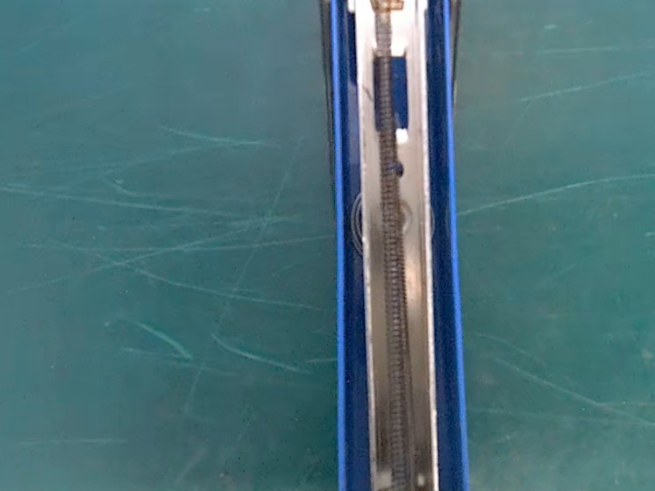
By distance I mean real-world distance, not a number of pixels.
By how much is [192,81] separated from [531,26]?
8.0 centimetres

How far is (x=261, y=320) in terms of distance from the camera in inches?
5.40

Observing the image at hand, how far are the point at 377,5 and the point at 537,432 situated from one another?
0.09m

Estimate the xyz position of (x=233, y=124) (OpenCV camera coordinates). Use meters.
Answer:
(-0.021, -0.026, 0.139)

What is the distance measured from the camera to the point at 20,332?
0.14 m

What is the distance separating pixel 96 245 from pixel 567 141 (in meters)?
0.11

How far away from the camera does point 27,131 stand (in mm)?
145

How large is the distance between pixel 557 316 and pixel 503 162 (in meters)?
0.04

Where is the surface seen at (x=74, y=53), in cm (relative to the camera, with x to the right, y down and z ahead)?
(-5.8, -4.2, 14.4)

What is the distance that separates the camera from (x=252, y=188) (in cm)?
13.8

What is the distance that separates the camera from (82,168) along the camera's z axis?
0.14 m

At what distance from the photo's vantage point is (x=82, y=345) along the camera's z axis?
0.464 ft

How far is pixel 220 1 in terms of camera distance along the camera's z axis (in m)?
0.14

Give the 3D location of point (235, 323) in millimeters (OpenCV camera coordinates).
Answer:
(-20, 16, 138)

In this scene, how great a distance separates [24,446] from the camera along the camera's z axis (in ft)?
0.47

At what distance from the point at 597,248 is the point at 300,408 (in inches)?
2.98

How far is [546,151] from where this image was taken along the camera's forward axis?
0.430 ft

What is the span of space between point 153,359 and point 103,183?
1.55 inches
